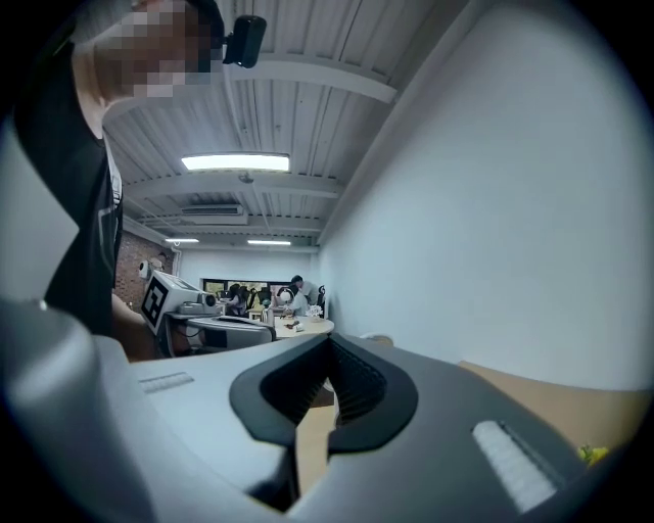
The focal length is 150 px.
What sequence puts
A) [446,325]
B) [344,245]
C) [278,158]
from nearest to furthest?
[446,325]
[278,158]
[344,245]

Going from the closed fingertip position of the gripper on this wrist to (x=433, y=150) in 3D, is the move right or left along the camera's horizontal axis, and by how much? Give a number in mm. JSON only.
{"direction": "right", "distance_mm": 681}

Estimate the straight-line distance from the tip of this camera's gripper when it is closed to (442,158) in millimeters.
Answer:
1118

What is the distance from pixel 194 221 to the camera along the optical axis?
2.879m

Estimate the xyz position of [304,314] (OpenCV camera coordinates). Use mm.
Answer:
(-424, 970, 2596)

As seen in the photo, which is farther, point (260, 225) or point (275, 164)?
point (260, 225)

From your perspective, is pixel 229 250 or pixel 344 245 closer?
pixel 344 245

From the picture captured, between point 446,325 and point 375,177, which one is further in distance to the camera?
point 375,177

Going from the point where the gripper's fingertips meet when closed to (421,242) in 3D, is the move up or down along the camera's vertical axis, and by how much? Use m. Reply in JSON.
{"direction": "up", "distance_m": 0.164}

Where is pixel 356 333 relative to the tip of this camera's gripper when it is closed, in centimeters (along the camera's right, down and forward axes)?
(38.1, 95.0, 182.5)

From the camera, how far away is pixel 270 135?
4.954 feet

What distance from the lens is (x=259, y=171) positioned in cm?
210.9

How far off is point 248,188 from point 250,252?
9.175 ft

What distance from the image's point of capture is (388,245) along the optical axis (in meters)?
1.331

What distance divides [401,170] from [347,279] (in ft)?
5.374

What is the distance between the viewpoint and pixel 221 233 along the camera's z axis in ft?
13.879

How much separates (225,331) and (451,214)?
3.390 feet

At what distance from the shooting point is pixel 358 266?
1.975 meters

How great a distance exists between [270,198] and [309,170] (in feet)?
3.949

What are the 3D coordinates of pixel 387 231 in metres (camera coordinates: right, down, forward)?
(0.543, -0.252, 1.342)

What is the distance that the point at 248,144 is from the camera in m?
1.594

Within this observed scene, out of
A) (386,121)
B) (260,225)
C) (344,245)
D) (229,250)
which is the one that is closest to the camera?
(386,121)

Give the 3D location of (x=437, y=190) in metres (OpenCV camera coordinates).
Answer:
(0.670, -0.419, 0.780)

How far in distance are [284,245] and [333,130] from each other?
3.539 metres

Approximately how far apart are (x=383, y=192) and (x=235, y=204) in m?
2.887

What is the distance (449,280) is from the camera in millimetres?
734

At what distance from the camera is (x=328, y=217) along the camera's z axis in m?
3.212
